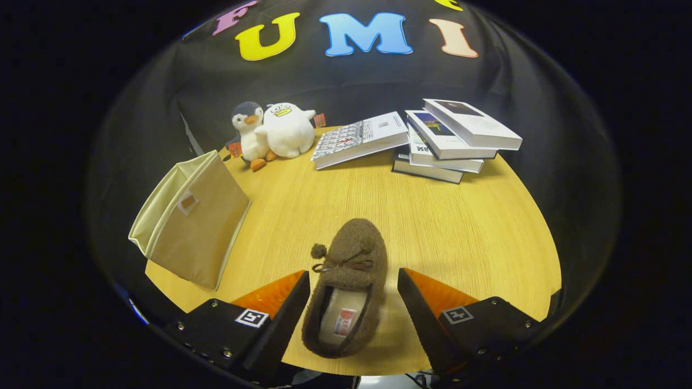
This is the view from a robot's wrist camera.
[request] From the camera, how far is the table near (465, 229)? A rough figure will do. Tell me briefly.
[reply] Around 268 millimeters.
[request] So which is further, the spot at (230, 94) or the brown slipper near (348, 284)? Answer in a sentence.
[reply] The spot at (230, 94) is further.
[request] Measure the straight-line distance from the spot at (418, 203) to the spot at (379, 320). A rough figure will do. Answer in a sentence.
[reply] The distance is about 245 millimeters.
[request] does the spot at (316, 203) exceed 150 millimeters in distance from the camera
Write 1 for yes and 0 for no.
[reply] 1
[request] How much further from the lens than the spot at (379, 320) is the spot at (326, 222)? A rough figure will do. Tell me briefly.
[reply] Just about 149 millimeters.
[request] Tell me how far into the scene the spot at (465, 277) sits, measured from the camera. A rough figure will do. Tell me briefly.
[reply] Depth: 208 millimeters.
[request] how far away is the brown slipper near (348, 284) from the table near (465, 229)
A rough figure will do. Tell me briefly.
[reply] roughly 231 millimeters
